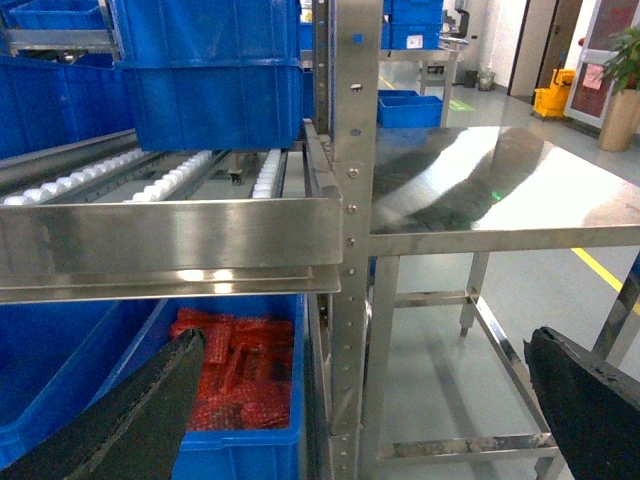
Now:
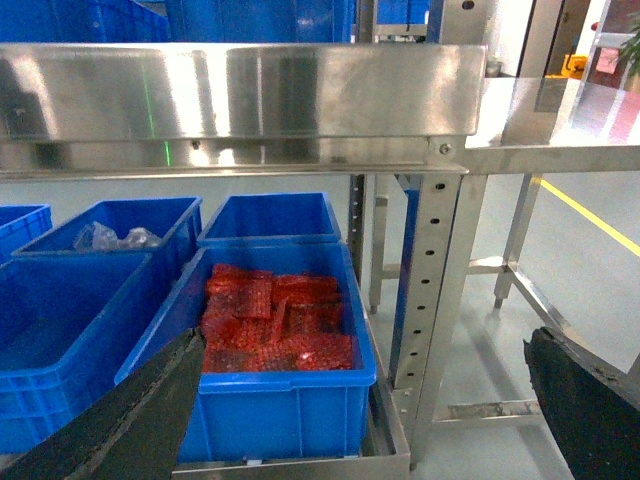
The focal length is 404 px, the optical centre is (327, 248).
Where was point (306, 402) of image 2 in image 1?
[238, 459]
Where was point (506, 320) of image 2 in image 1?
[469, 348]
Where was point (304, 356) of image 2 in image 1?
[248, 406]
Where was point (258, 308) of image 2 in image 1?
[215, 354]
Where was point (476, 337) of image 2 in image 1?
[439, 365]
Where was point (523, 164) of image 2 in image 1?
[430, 246]
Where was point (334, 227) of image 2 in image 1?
hidden
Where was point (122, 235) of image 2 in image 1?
hidden
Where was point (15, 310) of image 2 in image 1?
out of view
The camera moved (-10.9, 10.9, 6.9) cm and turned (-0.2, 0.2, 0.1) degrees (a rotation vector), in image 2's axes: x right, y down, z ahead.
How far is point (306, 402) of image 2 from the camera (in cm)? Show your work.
In image 1: (238, 459)
Lens distortion: small
Without the rotation = (238, 459) rotated by (0.2, -0.2, -0.1) degrees = (237, 458)
Disparity in x = 237 − 306 = -69 px
Pixels from centre = 237 − 327 = -90 px
Depth = (focal length × move right − pixels from centre × move ahead) ÷ disparity = (404 × (-10.9) − (-90) × 6.9) ÷ (-69) = (-4403.6 − (-621)) ÷ (-69) = -3782.6 ÷ (-69) = 54.8 cm
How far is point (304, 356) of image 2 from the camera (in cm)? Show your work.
In image 1: (248, 406)
Lens distortion: small
Without the rotation = (248, 406) rotated by (0.2, -0.2, -0.1) degrees = (247, 405)
Disparity in x = 247 − 304 = -57 px
Pixels from centre = 247 − 327 = -80 px
Depth = (focal length × move right − pixels from centre × move ahead) ÷ disparity = (404 × (-10.9) − (-80) × 6.9) ÷ (-57) = (-4403.6 − (-552)) ÷ (-57) = -3851.6 ÷ (-57) = 67.6 cm
